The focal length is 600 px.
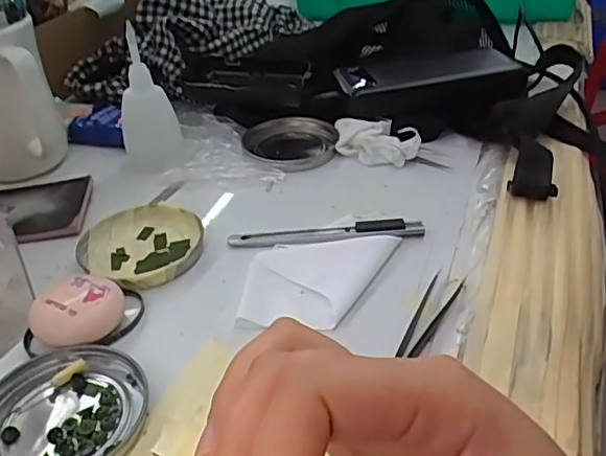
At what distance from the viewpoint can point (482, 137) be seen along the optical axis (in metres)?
0.496

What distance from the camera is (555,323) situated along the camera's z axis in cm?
31.9

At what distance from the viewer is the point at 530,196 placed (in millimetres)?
402

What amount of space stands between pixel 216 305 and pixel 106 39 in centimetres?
38.8

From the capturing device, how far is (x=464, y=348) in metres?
0.311

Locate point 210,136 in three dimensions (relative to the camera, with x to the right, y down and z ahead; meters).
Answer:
(-0.078, -0.077, 0.508)

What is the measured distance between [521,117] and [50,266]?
0.365 meters

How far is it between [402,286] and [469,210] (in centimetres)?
9.6

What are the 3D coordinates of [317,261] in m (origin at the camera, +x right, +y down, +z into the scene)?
(0.009, 0.021, 0.367)

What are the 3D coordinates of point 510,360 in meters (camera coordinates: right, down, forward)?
(0.103, 0.066, 0.299)

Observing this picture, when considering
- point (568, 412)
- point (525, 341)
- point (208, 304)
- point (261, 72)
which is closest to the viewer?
point (568, 412)

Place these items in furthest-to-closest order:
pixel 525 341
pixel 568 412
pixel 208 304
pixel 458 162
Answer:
pixel 458 162
pixel 208 304
pixel 525 341
pixel 568 412

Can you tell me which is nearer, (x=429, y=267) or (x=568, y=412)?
(x=568, y=412)

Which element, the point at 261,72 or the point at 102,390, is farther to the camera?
the point at 261,72

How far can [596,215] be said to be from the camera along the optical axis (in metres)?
0.411

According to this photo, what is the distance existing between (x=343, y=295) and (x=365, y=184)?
0.132m

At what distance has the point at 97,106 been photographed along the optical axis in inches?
22.16

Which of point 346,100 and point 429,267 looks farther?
point 346,100

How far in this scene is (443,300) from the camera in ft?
1.123

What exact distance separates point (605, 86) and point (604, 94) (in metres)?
0.028

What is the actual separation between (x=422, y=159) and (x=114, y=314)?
0.262m

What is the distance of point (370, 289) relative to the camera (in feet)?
1.136

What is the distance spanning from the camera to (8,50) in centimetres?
41.5
